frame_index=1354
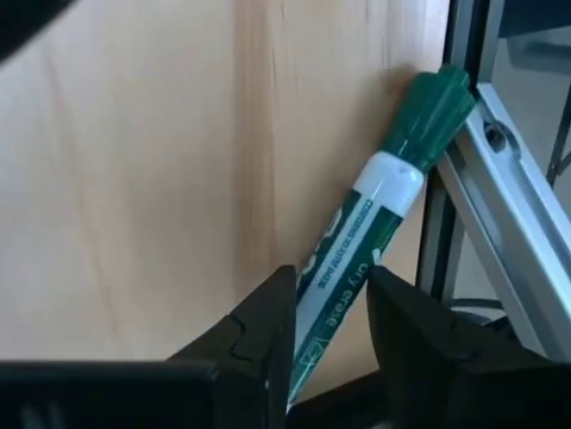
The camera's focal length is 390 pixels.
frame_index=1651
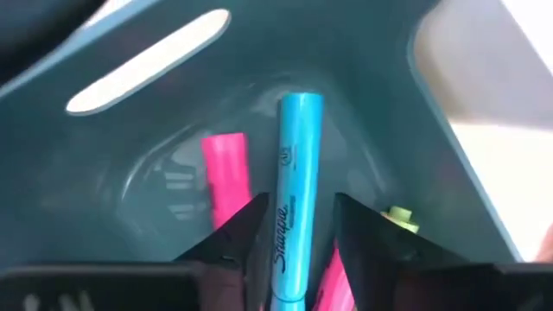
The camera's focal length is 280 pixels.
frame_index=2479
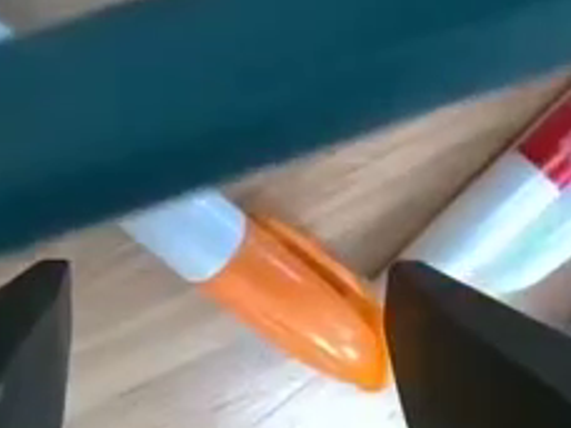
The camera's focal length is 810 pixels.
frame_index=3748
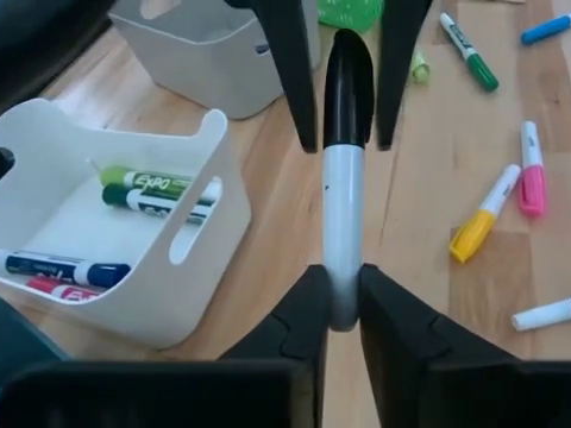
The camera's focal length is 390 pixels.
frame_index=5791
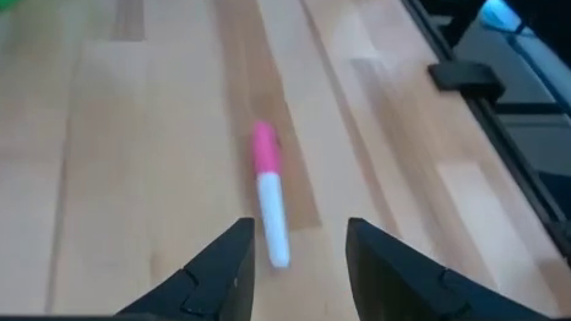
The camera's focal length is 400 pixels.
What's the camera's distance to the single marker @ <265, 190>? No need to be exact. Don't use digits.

Twenty-one centimetres.

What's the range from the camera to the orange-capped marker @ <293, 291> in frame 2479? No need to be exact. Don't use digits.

Twelve centimetres.

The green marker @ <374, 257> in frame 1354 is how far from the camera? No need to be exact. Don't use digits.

Ten centimetres.

